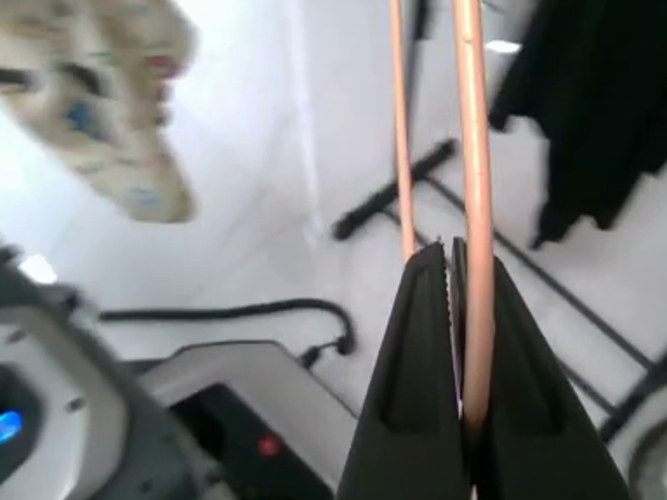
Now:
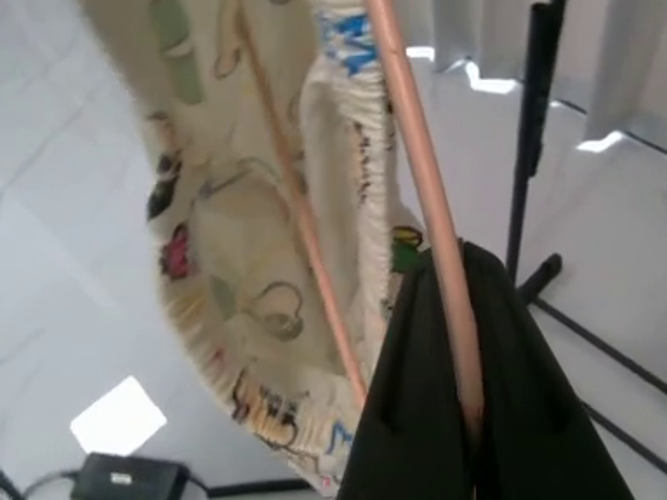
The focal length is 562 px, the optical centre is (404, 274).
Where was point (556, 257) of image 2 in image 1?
[452, 141]
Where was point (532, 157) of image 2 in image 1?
[425, 16]
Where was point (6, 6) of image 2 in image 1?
out of view
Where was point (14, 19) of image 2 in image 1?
out of view
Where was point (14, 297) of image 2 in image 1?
out of view
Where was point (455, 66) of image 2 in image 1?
out of view
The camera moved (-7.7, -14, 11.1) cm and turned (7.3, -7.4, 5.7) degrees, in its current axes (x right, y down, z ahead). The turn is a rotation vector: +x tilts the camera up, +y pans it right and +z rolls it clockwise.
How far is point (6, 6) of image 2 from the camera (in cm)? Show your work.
Match in image 1: out of view, so can't triangulate
Depth by eye ≈ 213.8 cm
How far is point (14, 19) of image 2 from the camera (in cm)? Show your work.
Match in image 1: out of view, so can't triangulate
Depth by eye ≈ 208.5 cm
